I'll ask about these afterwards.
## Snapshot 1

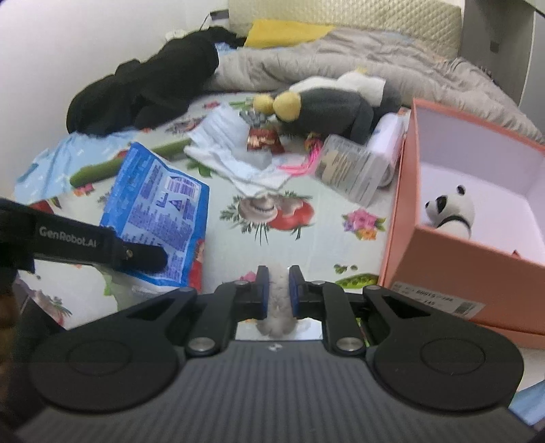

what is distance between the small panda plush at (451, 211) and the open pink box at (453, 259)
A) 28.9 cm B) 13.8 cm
B
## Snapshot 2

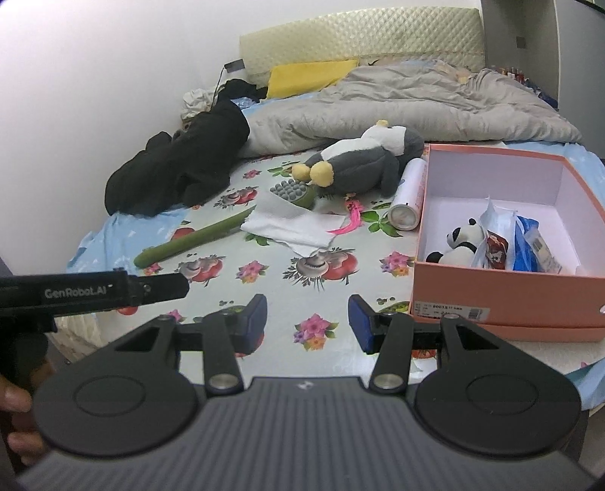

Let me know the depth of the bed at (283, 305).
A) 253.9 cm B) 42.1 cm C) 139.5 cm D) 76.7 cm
B
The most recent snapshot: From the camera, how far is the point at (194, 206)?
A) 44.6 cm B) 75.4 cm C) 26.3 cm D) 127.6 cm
B
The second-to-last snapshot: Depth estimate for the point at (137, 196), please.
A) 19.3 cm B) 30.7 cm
A
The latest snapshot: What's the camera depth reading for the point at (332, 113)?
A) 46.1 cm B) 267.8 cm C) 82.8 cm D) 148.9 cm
C
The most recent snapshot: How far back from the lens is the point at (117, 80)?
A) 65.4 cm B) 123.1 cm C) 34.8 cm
B
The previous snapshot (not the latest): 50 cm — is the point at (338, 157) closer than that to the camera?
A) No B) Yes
B
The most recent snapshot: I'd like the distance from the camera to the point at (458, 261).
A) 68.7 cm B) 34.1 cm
B
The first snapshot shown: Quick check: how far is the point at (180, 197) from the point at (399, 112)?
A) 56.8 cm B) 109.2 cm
A
